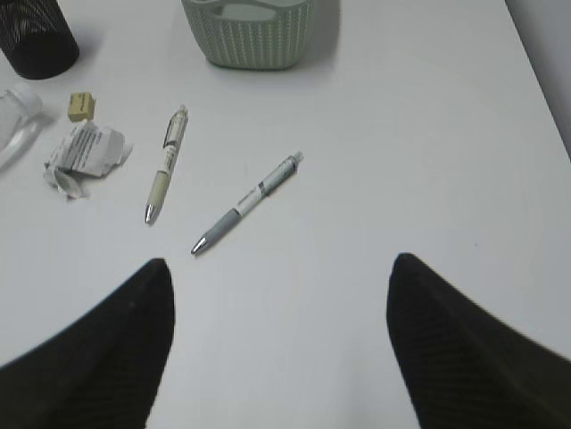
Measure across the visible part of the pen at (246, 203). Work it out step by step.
Real span ≈ 14.4 cm
Opposite edges: (192, 253), (301, 155)
Span in the image = √((301 − 192)² + (253 − 155)²) = 147 px
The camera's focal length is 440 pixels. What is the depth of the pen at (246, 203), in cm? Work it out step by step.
Depth = focal length × real span / span in the image = 440 × 14.4 / 147 = 43.1 cm
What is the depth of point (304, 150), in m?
0.44
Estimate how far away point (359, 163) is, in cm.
43.2
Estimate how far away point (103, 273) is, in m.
0.37
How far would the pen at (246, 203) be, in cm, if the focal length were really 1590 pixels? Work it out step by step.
Depth = focal length × real span / span in the image = 1590 × 14.4 / 147 = 155.8 cm
